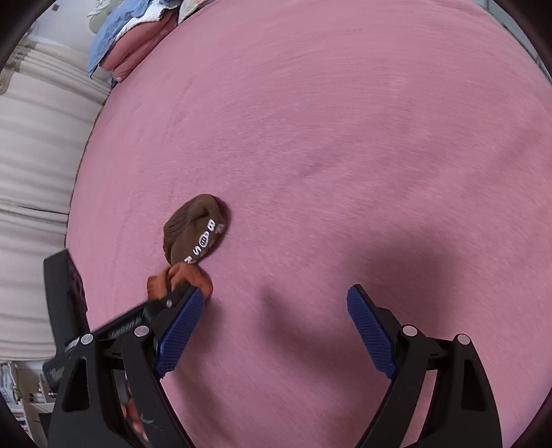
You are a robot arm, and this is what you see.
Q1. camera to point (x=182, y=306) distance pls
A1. 9.8 centimeters, roughly.

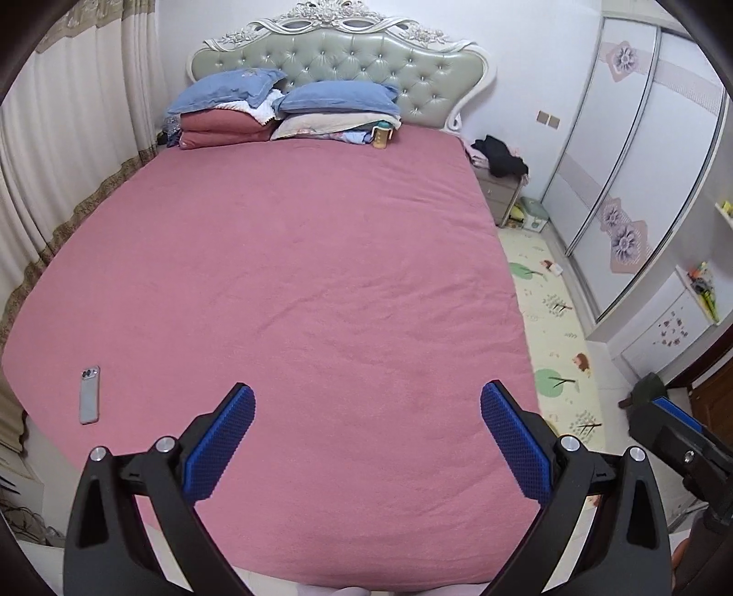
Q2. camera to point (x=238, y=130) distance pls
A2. 120.3 centimeters, roughly.

